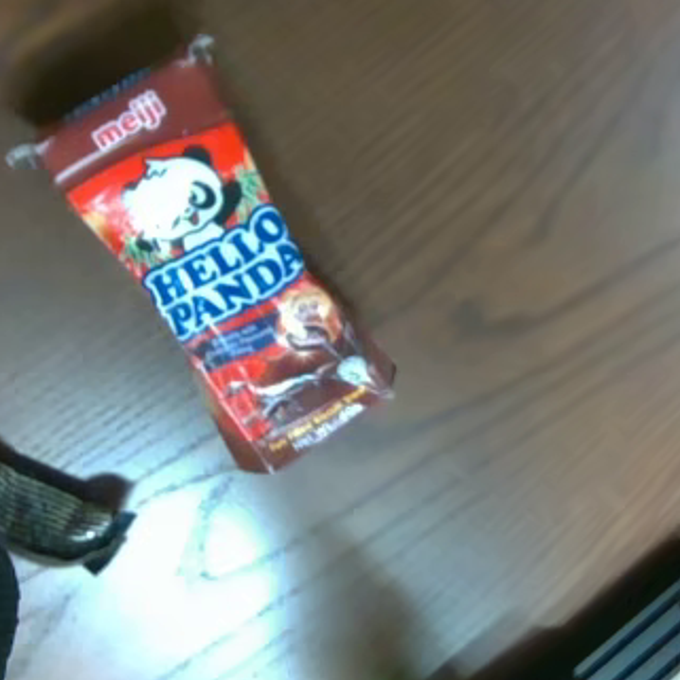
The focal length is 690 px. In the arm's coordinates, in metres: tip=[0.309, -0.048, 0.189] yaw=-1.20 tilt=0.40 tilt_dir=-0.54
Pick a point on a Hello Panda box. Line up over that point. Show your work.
Hello Panda box: at (149, 164)
Going straight down, the gripper lands at: (205, 364)
Error right in the image ≈ -0.017 m
Error up in the image ≈ 0.067 m
Image right, in the arm's axes = (cos(yaw), sin(yaw)) = (cos(-1.20), sin(-1.20)) = (0.362, -0.932)
Image up, in the arm's axes = (-sin(yaw), cos(yaw)) = (0.932, 0.362)
Move = error right × image right + error up × image up = -0.017 × (0.362, -0.932) + 0.067 × (0.932, 0.362) = (0.056, 0.040) m
Target = tip + move = (0.309, -0.048) + (0.056, 0.040) = (0.365, -0.008) m
Length of the move = √(0.056² + 0.040²) = 0.069 m
Already lined up (within 0.02 m)? 0.069 ≥ 0.02, so no
